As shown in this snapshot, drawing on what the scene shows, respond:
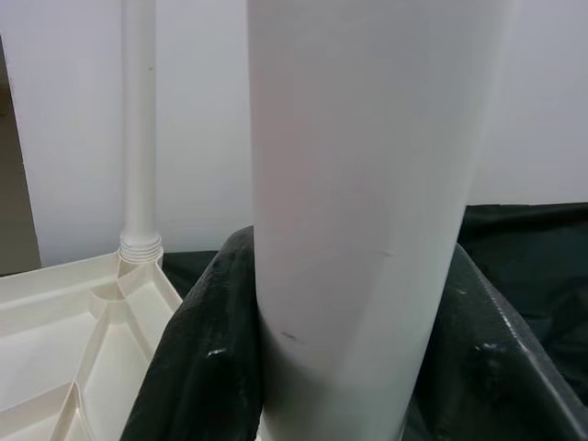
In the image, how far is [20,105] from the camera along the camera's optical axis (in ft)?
1.219

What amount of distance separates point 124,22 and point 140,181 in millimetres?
166

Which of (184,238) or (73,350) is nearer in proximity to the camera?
(73,350)

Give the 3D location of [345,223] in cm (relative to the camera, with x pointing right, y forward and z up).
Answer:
(0.7, 5.3, -0.1)

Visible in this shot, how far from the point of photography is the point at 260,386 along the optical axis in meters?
0.066

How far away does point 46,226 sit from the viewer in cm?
41.9

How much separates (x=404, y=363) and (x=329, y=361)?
13 mm

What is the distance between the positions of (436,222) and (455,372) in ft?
0.077

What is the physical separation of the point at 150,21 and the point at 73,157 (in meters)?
0.166

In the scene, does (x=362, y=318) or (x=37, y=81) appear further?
(x=37, y=81)

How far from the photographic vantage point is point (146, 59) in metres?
0.375

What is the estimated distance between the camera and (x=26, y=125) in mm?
376

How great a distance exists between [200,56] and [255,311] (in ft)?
1.407

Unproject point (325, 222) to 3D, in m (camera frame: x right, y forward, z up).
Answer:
(0.004, 0.054, 0.000)

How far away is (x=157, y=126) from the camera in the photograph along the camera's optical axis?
1.441 feet

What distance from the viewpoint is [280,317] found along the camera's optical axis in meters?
0.060

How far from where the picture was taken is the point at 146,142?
419 millimetres

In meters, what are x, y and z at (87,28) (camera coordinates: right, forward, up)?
(-0.210, 0.365, 0.190)

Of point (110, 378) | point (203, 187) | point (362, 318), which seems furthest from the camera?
point (203, 187)

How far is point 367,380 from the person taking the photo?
0.060 metres

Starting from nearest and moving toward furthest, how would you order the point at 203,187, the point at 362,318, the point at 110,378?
the point at 362,318 → the point at 110,378 → the point at 203,187
